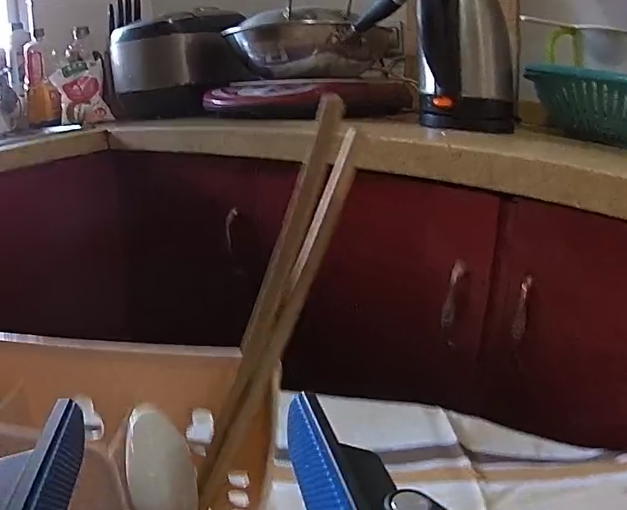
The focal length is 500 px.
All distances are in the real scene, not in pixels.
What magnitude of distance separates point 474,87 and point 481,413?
0.420 metres

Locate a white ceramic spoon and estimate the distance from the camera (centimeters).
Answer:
(159,467), 16.2 centimeters

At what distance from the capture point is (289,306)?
7.53 inches

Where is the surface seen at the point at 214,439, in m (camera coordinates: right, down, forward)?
(-0.040, 0.078, 0.198)

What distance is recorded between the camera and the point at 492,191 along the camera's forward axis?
19.71 inches

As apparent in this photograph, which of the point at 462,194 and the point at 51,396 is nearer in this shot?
the point at 51,396

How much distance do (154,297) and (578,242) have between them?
767mm

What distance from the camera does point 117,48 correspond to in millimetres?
981

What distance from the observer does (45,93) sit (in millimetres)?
1094

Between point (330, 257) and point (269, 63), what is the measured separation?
1.389 feet

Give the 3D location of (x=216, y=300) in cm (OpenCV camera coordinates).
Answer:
(-16.2, 7.6, 82.6)

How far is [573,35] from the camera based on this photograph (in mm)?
704

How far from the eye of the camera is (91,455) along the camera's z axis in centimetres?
14.5

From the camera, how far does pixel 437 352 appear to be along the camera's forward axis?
58.5 centimetres

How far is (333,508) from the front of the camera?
0.083 m

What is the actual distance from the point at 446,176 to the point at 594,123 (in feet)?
1.202

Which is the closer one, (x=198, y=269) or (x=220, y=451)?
(x=220, y=451)

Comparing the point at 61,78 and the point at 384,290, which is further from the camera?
the point at 61,78

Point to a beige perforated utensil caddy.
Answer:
(43, 400)
